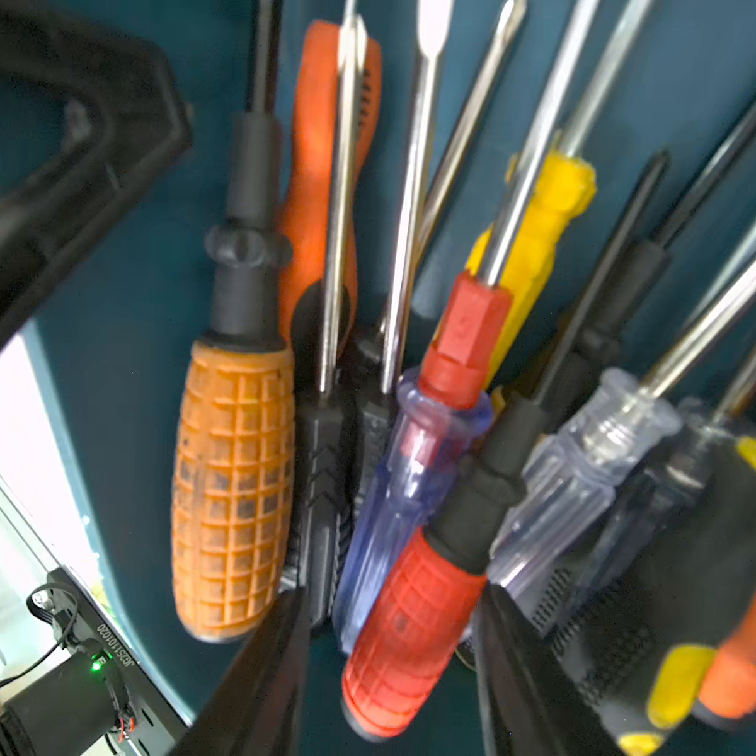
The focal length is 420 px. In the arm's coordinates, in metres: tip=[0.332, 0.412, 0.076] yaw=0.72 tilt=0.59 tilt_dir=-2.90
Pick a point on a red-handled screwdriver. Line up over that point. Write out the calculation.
Red-handled screwdriver: pixel (415, 629)
Spot straight below the gripper: (387, 613)
Offset right in the image ≈ 0.008 m
Offset up in the image ≈ 0.002 m
Image right, in the arm's axes = (cos(yaw), sin(yaw)) = (cos(0.72), sin(0.72)) = (0.752, 0.659)
Image up, in the arm's axes = (-sin(yaw), cos(yaw)) = (-0.659, 0.752)
Move = offset right × image right + offset up × image up = 0.008 × (0.752, 0.659) + 0.002 × (-0.659, 0.752) = (0.005, 0.007) m
Target = tip + move = (0.332, 0.412) + (0.005, 0.007) = (0.337, 0.419) m
Distance to move = √(0.005² + 0.007²) = 0.009 m
Lined up to begin with (within 0.02 m)? 0.009 < 0.02, so yes
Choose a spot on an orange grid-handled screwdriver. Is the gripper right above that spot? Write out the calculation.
Orange grid-handled screwdriver: pixel (236, 490)
Spot straight below the gripper: (387, 613)
Offset right in the image ≈ -0.029 m
Offset up in the image ≈ 0.026 m
Image right, in the arm's axes = (cos(yaw), sin(yaw)) = (cos(0.72), sin(0.72)) = (0.752, 0.659)
Image up, in the arm's axes = (-sin(yaw), cos(yaw)) = (-0.659, 0.752)
Move = offset right × image right + offset up × image up = -0.029 × (0.752, 0.659) + 0.026 × (-0.659, 0.752) = (-0.039, 0.000) m
Target = tip + move = (0.332, 0.412) + (-0.039, 0.000) = (0.293, 0.412) m
Distance to move = √((-0.039)² + 0.000²) = 0.039 m
Lined up (within 0.02 m)? 0.039 ≥ 0.02, so no
